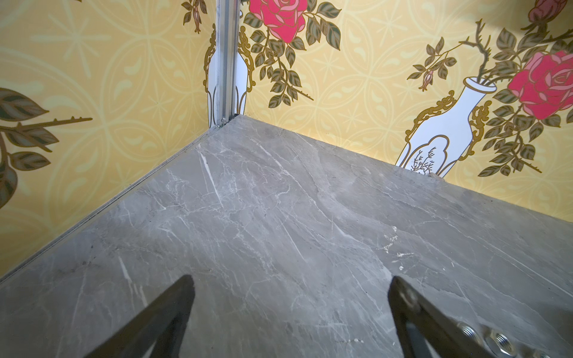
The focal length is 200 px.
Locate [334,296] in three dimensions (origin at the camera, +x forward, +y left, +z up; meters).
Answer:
(0.216, -0.051, -0.124)

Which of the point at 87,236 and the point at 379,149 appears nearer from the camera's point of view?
the point at 87,236

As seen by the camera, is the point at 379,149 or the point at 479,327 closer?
the point at 479,327

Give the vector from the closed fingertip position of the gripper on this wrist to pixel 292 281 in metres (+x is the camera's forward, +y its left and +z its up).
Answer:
(0.123, -0.005, -0.060)

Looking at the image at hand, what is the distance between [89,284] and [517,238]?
63.2 cm

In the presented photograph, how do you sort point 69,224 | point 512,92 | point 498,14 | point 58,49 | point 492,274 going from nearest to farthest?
1. point 58,49
2. point 69,224
3. point 492,274
4. point 498,14
5. point 512,92

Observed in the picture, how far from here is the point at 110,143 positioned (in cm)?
27.4

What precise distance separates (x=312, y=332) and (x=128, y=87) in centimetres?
36.0

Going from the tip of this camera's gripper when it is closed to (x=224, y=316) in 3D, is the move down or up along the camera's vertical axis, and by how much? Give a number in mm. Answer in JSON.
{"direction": "down", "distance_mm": 71}

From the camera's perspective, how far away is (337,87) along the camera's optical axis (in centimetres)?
46.7

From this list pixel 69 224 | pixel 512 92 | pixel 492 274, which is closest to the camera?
pixel 69 224

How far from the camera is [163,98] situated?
34.0 centimetres

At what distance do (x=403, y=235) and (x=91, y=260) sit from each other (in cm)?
38.8

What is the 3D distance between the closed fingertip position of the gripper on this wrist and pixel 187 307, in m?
0.048

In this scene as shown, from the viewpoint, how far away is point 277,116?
0.530 metres

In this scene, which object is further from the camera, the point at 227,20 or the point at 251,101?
the point at 251,101

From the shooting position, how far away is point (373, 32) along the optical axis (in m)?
0.403

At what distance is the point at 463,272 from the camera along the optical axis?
0.279m

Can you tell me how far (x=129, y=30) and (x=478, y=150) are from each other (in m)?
0.696

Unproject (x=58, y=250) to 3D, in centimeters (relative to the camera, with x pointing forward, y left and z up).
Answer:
(19.3, 22.1, -7.0)

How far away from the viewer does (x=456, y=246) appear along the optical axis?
31.7 centimetres

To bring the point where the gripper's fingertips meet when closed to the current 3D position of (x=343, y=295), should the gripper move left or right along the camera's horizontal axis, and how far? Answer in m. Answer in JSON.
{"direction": "right", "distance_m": 0.061}

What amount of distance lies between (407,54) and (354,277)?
1.372ft

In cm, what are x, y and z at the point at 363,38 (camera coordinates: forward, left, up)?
(41.1, -15.6, 26.2)

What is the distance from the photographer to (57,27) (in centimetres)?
19.0

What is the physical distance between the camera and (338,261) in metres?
0.250

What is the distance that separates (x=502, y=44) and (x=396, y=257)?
430mm
